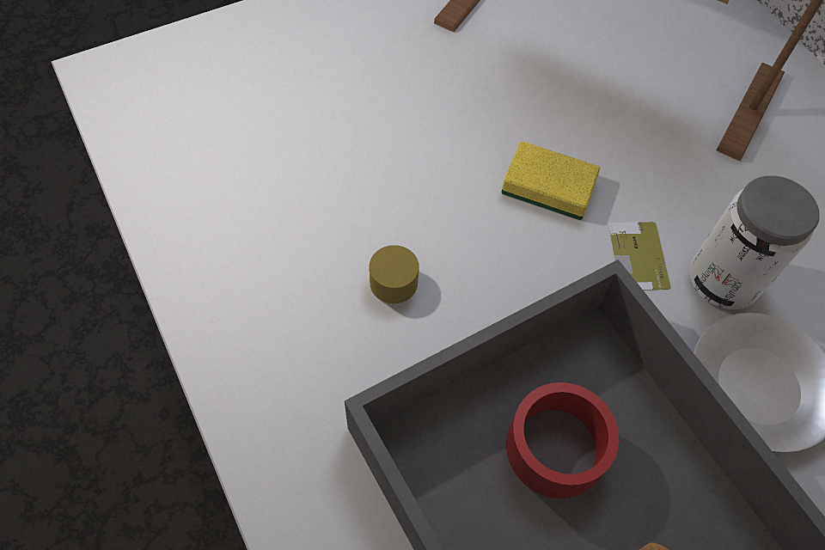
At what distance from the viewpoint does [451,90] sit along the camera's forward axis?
3.160 ft

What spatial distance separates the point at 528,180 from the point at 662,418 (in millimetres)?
290

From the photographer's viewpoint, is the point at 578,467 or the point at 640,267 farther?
the point at 640,267

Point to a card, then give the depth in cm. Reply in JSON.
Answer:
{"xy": [640, 253], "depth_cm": 85.4}

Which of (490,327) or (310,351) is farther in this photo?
(310,351)

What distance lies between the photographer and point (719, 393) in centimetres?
69.6

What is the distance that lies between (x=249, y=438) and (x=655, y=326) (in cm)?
39.6

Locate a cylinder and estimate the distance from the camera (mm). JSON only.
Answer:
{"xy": [394, 274], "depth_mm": 792}

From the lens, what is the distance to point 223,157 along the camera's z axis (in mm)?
901

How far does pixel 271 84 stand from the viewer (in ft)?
3.15

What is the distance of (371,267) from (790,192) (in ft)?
1.33

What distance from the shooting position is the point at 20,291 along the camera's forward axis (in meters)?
1.80

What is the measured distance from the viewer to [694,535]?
704mm

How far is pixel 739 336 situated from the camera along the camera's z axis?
2.612 ft

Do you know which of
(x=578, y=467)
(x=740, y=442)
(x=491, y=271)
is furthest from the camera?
(x=491, y=271)

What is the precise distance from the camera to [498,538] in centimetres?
69.7

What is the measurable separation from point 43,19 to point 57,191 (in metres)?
0.62

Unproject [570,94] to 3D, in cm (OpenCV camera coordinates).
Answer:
(19.5, -22.3, 96.6)

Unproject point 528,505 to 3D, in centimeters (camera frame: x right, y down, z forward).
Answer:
(10.6, 21.1, 71.2)
